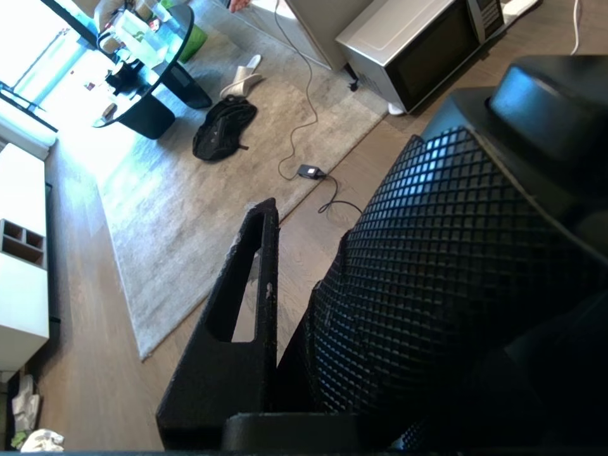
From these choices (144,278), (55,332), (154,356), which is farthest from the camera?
(55,332)

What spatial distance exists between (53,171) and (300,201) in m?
3.026

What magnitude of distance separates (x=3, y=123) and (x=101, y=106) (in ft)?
6.881

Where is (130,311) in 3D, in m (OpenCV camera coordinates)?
(-0.928, 0.447, 2.123)

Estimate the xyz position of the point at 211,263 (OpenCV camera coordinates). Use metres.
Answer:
(-0.448, 0.172, 1.954)

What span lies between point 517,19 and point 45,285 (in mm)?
2888

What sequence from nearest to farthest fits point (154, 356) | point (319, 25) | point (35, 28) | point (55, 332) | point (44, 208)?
point (319, 25) < point (154, 356) < point (55, 332) < point (44, 208) < point (35, 28)

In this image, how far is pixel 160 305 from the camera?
2014 millimetres

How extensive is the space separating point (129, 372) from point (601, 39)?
2.322 meters

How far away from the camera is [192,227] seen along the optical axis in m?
2.179

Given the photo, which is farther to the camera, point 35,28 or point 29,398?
point 35,28

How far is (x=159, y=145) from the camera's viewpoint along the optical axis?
110.51 inches

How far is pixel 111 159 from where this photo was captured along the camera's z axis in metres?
3.145

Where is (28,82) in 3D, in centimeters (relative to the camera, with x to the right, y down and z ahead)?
(-315.7, -167.5, 452.2)

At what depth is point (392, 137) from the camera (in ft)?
5.575

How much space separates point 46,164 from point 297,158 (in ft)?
10.377

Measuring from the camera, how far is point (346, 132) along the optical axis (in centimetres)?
185.9

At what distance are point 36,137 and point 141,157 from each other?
1973 mm

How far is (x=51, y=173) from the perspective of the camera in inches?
146.18

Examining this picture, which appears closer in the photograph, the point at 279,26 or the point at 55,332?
the point at 279,26

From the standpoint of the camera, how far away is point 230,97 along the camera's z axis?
8.116 ft

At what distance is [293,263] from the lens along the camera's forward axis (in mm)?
1689

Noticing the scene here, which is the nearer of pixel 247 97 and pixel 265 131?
pixel 265 131
